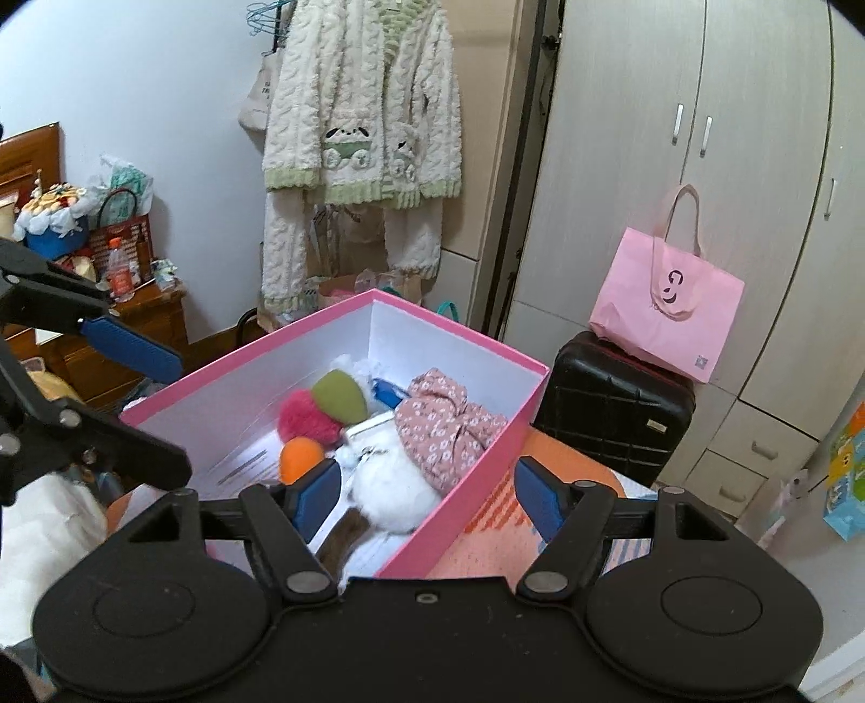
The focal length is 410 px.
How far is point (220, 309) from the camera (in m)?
1.465
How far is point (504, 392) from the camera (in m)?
0.380
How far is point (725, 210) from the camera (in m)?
0.683
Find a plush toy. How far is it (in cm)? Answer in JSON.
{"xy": [301, 418], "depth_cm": 34.3}
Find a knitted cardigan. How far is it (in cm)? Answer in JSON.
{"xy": [365, 111], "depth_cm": 79.0}
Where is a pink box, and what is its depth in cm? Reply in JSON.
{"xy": [223, 406], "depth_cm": 30.7}
